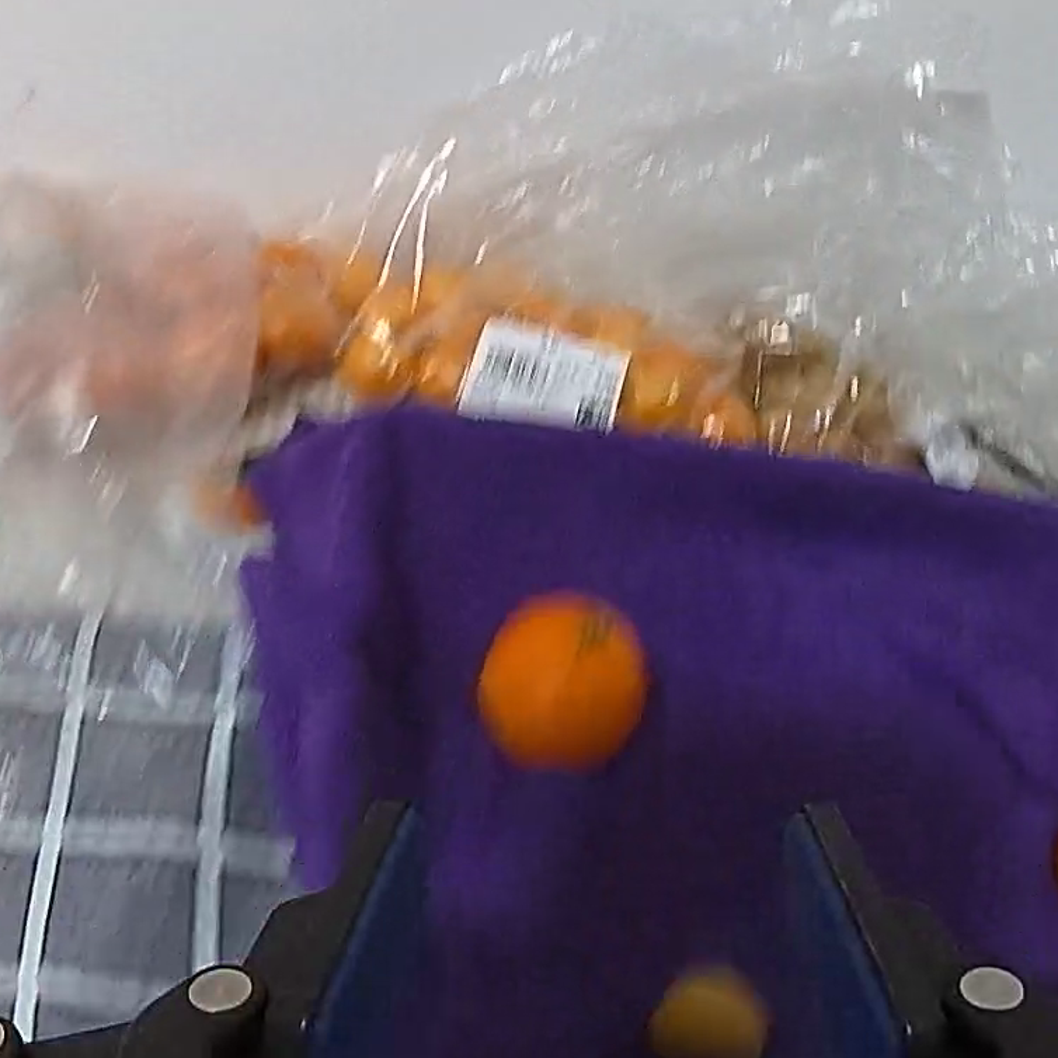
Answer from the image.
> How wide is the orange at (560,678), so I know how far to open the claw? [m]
about 0.042 metres
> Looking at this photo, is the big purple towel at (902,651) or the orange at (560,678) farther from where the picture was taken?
the big purple towel
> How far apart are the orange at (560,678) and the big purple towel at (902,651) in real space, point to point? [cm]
about 14.4 centimetres
